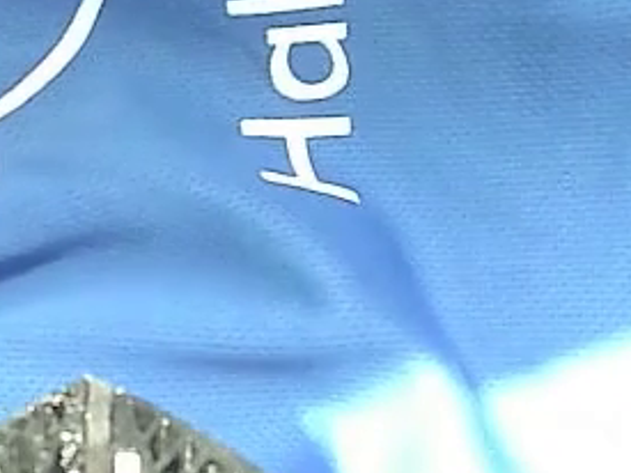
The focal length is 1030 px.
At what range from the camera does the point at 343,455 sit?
16.4cm

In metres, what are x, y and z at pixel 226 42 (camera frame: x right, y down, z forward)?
(-0.016, -0.035, 0.185)

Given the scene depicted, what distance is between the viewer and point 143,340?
16.4 cm

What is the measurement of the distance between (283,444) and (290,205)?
0.041 metres

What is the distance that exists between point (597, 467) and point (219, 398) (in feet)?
0.210

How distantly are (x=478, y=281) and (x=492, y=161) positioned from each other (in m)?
0.022

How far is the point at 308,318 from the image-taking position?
17.0 cm

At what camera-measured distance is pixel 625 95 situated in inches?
7.56

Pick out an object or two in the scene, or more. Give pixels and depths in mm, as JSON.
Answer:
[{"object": "folded blue shirt", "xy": [522, 58], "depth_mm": 191}]

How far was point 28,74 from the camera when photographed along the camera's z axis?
0.179 meters

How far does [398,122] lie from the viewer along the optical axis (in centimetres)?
18.7

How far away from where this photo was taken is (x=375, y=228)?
0.180 m

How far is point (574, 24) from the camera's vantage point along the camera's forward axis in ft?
0.632

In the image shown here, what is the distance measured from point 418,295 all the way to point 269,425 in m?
0.035

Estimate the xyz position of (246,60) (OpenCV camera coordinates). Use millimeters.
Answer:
(-12, -31, 185)
